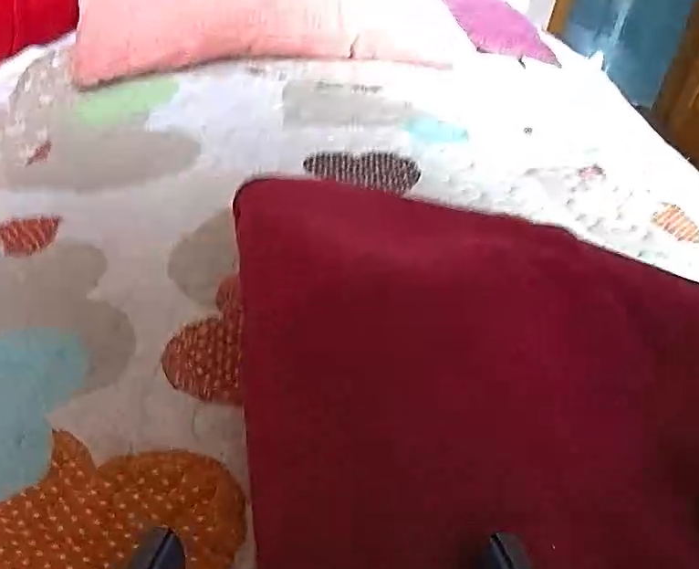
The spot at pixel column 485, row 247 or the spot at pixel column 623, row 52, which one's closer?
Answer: the spot at pixel column 485, row 247
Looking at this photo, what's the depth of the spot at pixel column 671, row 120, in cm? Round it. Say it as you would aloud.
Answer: two hundred fifty-four centimetres
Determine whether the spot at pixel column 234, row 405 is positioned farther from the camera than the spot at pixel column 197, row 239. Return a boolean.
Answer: false
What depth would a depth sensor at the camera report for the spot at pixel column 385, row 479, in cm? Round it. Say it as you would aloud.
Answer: fourteen centimetres
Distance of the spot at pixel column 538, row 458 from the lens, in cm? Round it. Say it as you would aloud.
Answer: fifteen centimetres
